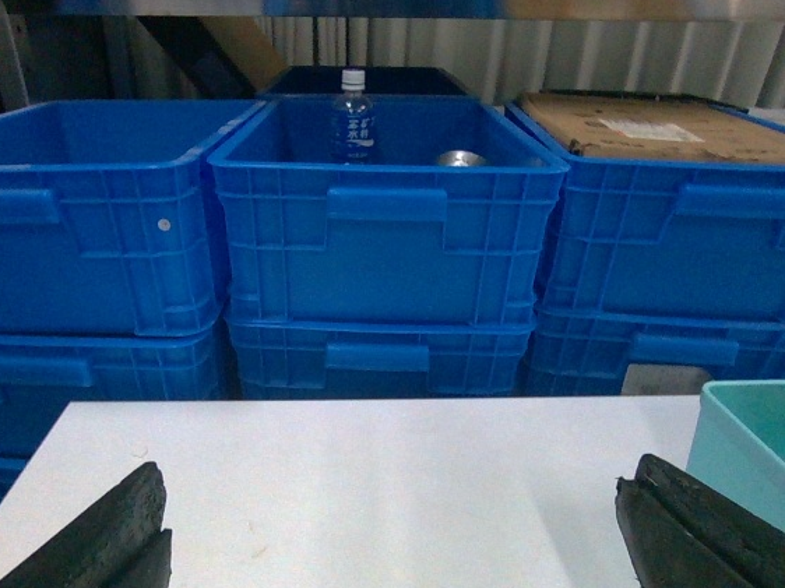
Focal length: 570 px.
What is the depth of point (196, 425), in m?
0.51
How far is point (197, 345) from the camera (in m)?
0.54
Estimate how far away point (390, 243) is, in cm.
51.8
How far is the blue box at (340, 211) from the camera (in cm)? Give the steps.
Actual span ≈ 29.0 cm
Edges: (225, 211), (549, 211)
Span in the image = 549 - 225 = 324 px
Depth = focal length × actual span / span in the image = 570 × 29.0 / 324 = 51.0 cm
